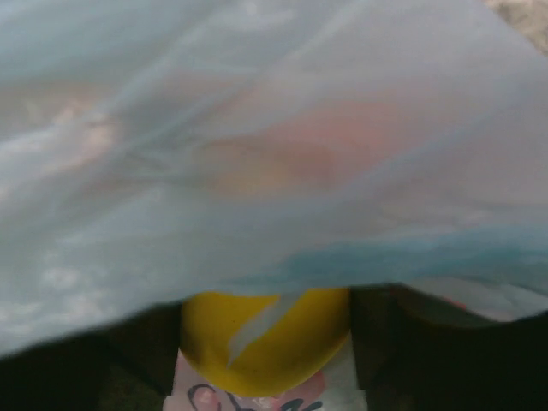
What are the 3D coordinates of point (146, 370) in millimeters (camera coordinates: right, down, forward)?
(-32, 40, 80)

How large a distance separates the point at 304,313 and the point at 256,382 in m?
0.025

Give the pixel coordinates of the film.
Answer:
[257, 154]

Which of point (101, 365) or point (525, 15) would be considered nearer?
point (101, 365)

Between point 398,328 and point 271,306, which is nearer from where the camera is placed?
point 398,328

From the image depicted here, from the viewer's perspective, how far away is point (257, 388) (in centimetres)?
10.2

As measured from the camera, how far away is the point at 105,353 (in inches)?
2.45

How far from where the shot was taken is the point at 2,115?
178mm

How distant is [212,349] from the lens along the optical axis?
3.98 inches

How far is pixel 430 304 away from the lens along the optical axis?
77mm

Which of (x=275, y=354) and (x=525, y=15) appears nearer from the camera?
(x=275, y=354)

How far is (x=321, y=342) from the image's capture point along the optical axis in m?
0.105

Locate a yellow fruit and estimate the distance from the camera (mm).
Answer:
(282, 342), 101 mm

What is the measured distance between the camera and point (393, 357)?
0.063m

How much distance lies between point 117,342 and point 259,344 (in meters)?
0.045

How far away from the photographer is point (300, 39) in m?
0.133

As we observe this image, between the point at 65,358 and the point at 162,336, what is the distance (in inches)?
1.59

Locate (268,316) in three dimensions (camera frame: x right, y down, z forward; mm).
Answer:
(-4, 34, 103)
